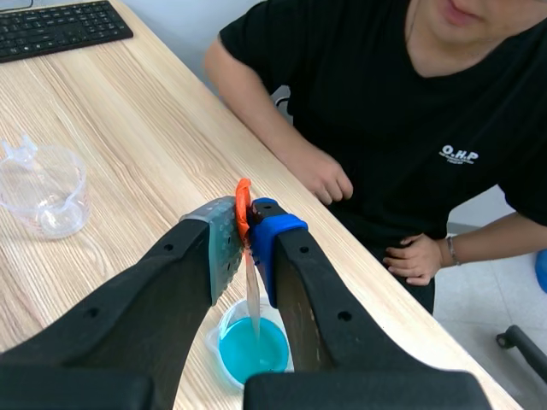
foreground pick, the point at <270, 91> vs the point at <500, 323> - the point at <270, 91>
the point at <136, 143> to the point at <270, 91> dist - 25cm
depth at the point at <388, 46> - 47cm
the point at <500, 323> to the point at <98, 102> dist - 151cm
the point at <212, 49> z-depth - 59cm
